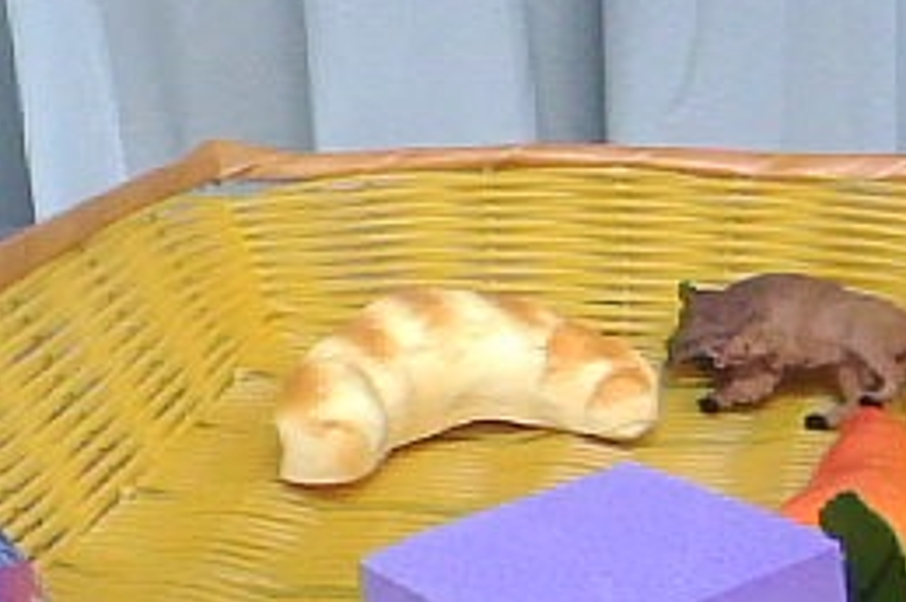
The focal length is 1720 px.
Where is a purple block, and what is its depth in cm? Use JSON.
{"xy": [631, 551], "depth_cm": 28.9}
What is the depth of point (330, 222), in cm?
58.5
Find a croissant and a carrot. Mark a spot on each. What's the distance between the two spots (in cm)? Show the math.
Croissant: at (435, 358), depth ~ 49.2 cm
Carrot: at (879, 460), depth ~ 38.2 cm
Offset in the image plane ~ 10.8 cm
Depth offset = 49.2 - 38.2 = 11.0 cm
Straight-line distance = sqrt(offset in the image plane**2 + depth offset**2) = sqrt(10.8**2 + 11.0**2) = 15.4 cm
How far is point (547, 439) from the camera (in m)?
0.50
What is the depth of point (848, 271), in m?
0.56
